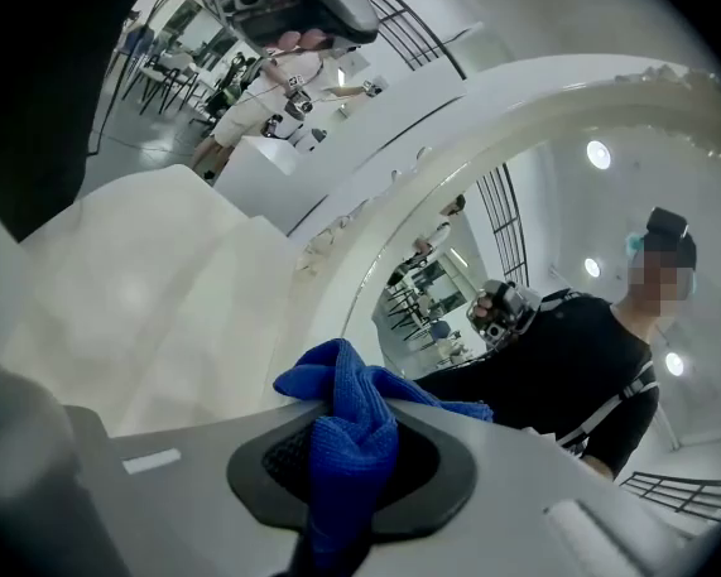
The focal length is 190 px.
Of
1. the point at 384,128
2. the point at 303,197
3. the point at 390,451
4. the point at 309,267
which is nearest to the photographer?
the point at 390,451

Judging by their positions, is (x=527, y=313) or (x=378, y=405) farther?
(x=527, y=313)

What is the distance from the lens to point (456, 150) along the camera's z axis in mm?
219

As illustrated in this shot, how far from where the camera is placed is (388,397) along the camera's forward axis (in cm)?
9.6

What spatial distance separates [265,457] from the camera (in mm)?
44

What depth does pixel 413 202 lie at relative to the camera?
0.23 metres

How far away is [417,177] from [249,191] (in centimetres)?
121.9

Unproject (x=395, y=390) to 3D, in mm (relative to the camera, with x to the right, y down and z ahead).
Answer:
(20, 57, 97)

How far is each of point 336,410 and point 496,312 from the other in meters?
0.36

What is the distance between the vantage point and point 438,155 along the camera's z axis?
227 millimetres

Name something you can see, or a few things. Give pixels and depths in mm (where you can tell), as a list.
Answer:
- cloth [345,433]: 66 mm
- mirror [544,288]

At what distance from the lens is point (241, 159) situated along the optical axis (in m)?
0.93

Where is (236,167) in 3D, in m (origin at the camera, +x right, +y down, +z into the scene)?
(-0.754, -0.761, 0.951)

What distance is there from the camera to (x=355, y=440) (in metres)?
0.07

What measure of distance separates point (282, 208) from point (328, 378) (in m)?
1.27

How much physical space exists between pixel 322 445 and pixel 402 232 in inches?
9.07

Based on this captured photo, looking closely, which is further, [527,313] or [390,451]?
[527,313]

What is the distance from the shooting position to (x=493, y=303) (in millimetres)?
318
